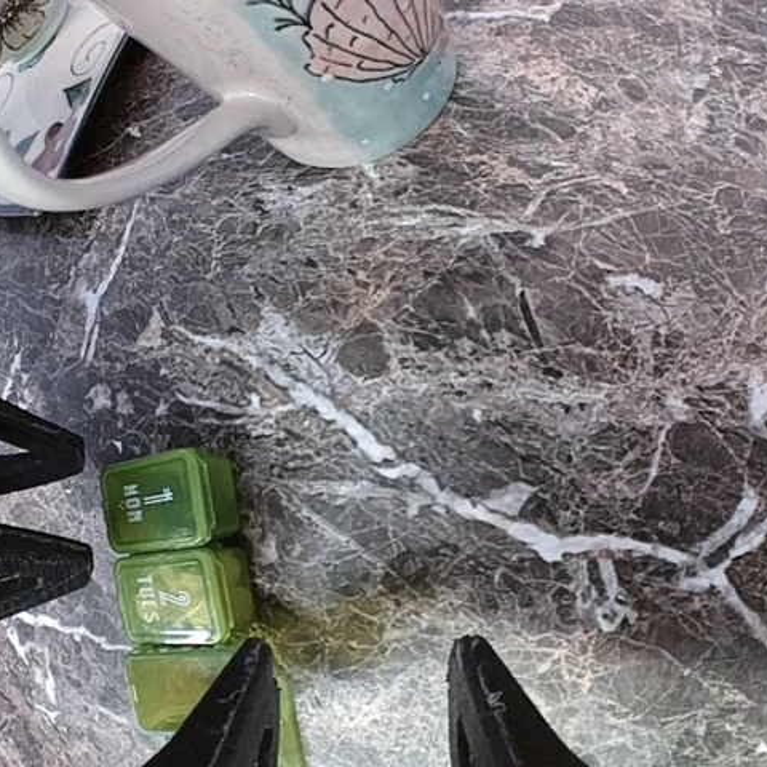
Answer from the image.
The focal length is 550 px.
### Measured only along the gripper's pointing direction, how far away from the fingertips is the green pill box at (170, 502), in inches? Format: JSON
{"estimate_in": 2.3}

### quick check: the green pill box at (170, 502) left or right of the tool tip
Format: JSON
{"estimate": "left"}

